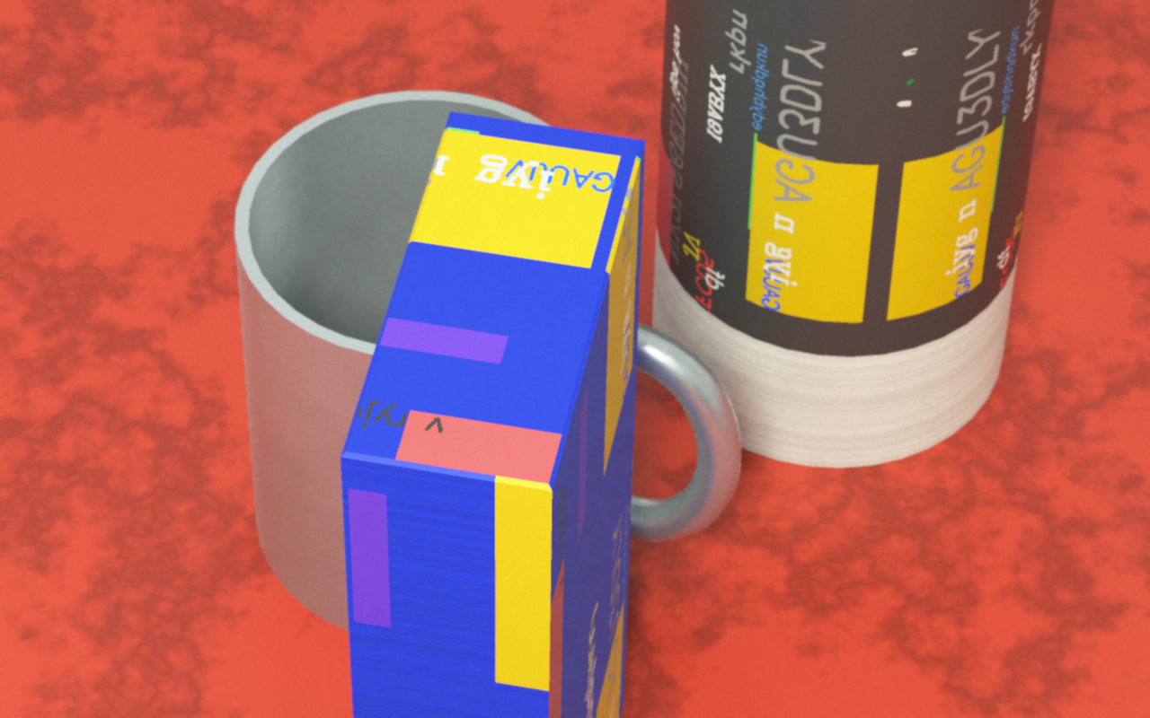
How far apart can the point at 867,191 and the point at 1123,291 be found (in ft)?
0.443

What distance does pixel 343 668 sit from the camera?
0.887 m

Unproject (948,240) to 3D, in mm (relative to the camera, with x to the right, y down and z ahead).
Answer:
(86, -27, 879)

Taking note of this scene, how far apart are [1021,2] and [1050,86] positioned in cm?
18.8

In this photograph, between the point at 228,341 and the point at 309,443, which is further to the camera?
the point at 228,341

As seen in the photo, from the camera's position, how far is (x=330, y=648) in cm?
89.1

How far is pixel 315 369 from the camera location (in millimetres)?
830

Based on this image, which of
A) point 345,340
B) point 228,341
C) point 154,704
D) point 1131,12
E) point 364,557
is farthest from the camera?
point 1131,12

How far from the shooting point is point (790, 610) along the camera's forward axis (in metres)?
0.900

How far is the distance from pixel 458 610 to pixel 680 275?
214 millimetres

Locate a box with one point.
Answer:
[500,436]

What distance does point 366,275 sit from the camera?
90.9 centimetres

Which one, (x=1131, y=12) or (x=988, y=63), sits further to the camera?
(x=1131, y=12)

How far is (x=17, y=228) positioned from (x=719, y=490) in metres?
0.221

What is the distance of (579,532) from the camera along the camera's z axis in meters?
0.738

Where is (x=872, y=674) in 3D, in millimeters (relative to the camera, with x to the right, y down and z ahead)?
(69, 73, 888)

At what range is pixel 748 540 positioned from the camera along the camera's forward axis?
0.914m

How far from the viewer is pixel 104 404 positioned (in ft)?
3.085
